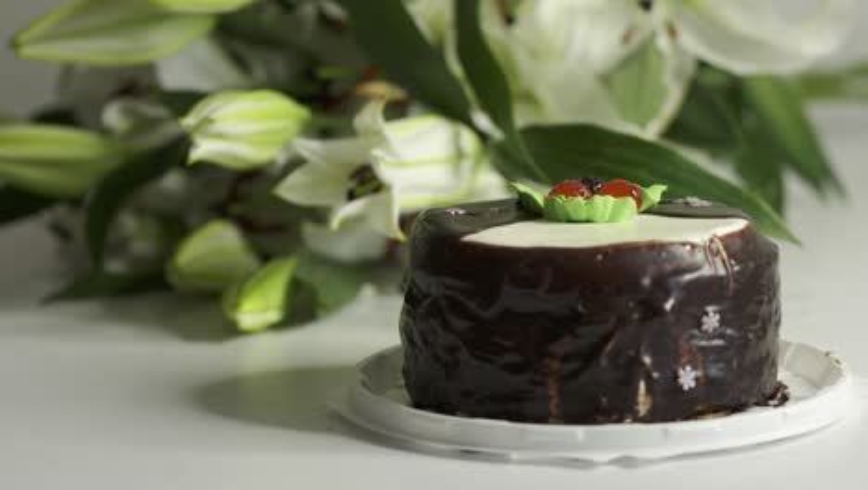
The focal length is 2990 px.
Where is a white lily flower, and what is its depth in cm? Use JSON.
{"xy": [386, 169], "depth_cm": 166.0}
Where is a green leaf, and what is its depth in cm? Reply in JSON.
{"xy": [638, 166], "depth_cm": 162.1}
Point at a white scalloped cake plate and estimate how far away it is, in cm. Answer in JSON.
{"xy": [598, 442], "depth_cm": 132.9}
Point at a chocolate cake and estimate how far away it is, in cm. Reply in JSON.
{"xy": [590, 316], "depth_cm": 135.6}
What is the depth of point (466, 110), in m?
1.737
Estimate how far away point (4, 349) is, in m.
1.695
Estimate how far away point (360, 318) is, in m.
1.740
